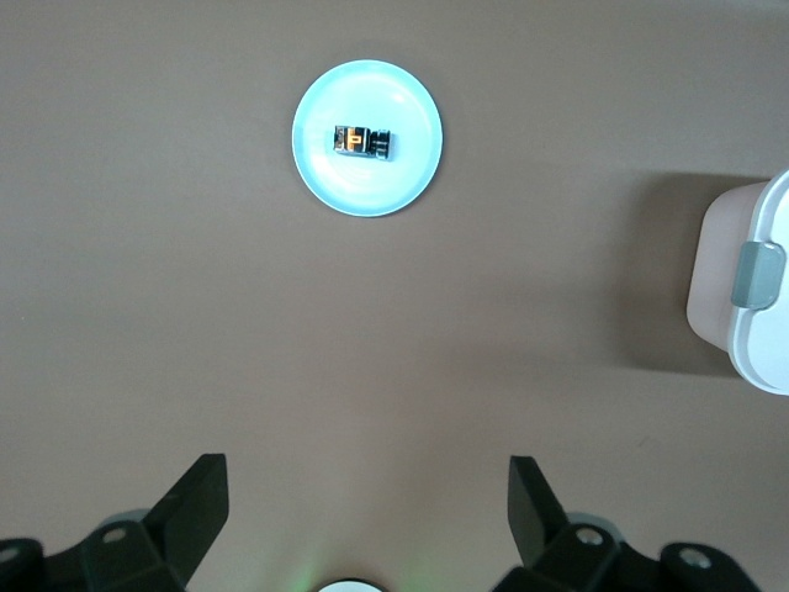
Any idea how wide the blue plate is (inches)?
7 in.
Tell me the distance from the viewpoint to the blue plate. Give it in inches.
24 in.
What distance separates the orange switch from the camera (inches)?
23 in.
